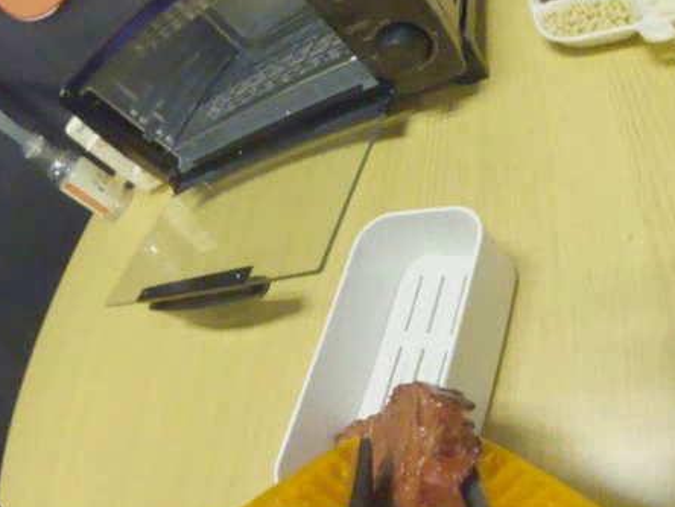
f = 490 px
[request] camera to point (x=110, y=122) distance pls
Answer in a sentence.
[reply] That's 433 millimetres.
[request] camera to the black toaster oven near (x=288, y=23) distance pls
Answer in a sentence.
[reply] That's 532 millimetres.
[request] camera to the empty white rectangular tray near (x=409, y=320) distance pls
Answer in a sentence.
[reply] That's 243 millimetres.
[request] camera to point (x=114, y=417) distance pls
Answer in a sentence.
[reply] That's 392 millimetres.
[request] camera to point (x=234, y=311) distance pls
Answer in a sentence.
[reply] That's 365 millimetres.
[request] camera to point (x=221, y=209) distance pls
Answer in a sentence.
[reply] That's 468 millimetres.
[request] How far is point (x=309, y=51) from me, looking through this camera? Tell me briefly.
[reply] Somewhere near 452 millimetres.
